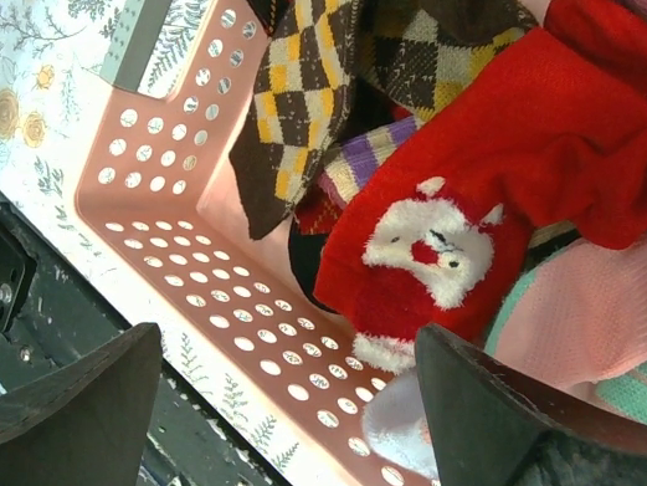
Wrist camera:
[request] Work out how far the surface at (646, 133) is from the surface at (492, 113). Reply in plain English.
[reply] The Euclidean distance from the surface at (646, 133) to the surface at (492, 113) measures 4.3 centimeters.
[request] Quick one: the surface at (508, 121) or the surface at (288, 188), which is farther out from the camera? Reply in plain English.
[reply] In this photo, of the surface at (288, 188) and the surface at (508, 121), the more distant one is the surface at (288, 188).
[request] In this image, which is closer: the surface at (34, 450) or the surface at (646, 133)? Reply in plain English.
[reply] In the comparison between the surface at (34, 450) and the surface at (646, 133), the closer to the camera is the surface at (34, 450).
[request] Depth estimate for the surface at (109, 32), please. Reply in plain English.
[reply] From the look of it, the surface at (109, 32) is 35.1 centimeters from the camera.
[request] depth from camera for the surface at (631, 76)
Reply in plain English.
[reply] In this image, the depth of the surface at (631, 76) is roughly 16.8 centimeters.
